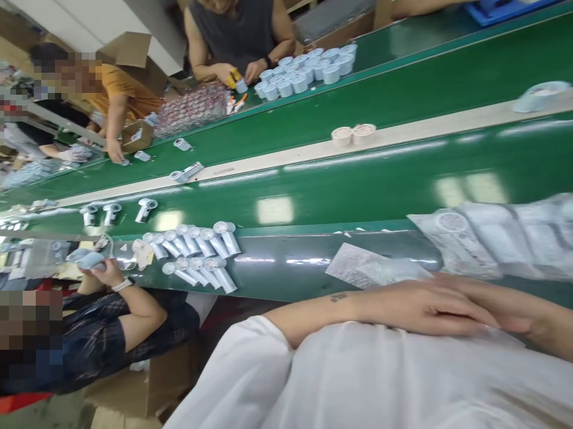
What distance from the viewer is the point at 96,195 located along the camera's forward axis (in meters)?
0.945

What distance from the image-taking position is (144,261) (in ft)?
2.384

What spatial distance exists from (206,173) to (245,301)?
1277 mm

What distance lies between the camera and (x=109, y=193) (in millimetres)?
923

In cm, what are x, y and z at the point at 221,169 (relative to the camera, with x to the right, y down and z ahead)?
(-28.0, -25.6, 77.0)

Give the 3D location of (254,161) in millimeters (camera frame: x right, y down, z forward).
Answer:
(-136, -287, 754)

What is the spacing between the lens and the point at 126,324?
52.6cm

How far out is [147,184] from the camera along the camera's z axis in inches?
32.49

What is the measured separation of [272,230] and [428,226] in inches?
15.65

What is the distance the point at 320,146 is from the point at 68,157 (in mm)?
1703

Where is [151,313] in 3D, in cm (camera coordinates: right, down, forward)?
(-49.3, 48.3, 60.1)

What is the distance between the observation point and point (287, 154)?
73.1cm

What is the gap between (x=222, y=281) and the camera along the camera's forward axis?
1.891 feet

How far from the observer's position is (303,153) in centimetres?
71.1

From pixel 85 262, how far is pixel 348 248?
35.40 inches

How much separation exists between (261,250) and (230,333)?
14.61 inches

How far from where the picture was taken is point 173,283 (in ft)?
2.491
